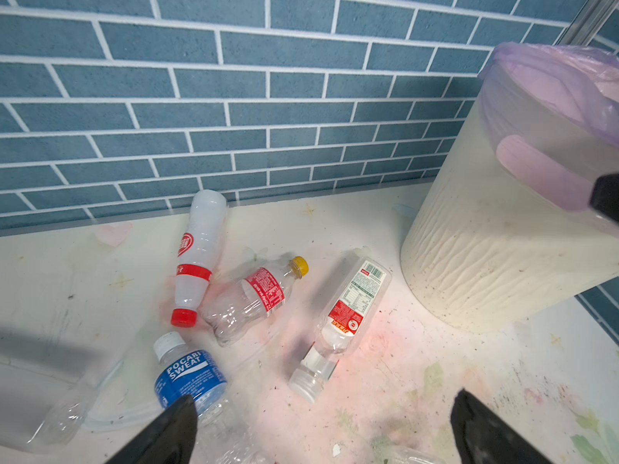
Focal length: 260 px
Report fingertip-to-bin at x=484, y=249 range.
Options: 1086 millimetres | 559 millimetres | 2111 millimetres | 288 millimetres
288 millimetres
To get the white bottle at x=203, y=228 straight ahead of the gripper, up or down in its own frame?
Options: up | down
down
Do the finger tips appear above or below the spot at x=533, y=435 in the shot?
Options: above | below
above
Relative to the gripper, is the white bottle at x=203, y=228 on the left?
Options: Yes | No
Yes
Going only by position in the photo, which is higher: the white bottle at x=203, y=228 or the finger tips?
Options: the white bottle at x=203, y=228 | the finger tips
the white bottle at x=203, y=228
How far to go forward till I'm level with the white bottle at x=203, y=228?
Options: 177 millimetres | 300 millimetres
300 millimetres
